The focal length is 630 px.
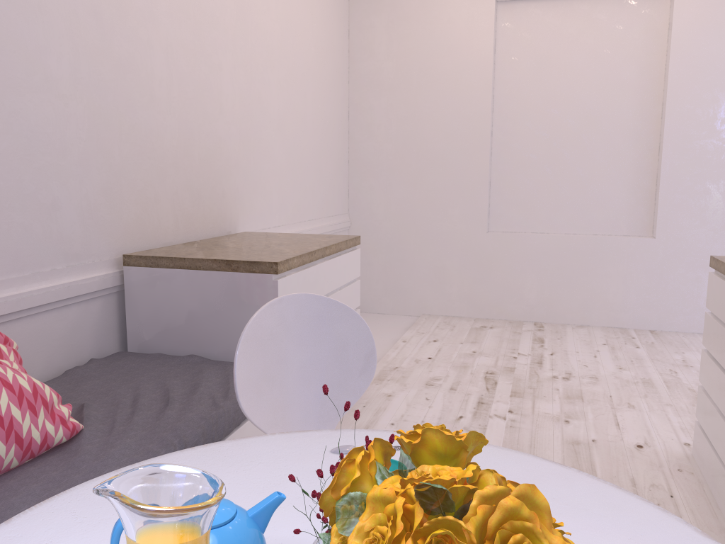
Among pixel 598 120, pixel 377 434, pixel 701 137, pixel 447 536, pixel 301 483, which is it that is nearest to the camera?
pixel 447 536

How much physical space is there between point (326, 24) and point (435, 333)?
2390 millimetres

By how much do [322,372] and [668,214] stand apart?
378cm

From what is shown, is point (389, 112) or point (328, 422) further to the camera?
point (389, 112)

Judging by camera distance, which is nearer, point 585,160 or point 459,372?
point 459,372

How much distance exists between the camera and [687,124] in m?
4.48

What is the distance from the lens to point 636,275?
4.72 m

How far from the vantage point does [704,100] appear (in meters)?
4.43

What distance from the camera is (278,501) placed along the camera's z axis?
0.78m

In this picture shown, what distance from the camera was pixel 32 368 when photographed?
209cm

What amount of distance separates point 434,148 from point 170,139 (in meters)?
2.68

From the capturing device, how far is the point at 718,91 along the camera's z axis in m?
4.39

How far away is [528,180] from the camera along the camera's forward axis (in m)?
4.97

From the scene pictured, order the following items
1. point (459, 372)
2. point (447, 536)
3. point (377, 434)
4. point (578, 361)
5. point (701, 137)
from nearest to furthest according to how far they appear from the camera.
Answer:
point (447, 536)
point (377, 434)
point (459, 372)
point (578, 361)
point (701, 137)

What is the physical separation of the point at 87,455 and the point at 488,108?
161 inches

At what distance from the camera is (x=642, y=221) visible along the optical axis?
4782 millimetres

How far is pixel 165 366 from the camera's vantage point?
7.27 ft

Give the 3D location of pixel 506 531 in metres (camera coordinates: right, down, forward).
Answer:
(0.09, 0.15, 0.37)

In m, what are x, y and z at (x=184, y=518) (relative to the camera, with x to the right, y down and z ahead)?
(-0.15, 0.20, 0.52)

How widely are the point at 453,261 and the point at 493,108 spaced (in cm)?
125

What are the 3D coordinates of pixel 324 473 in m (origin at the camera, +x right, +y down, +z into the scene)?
(-0.07, 0.36, 1.12)

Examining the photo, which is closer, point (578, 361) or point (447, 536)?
point (447, 536)

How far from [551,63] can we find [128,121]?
3459mm
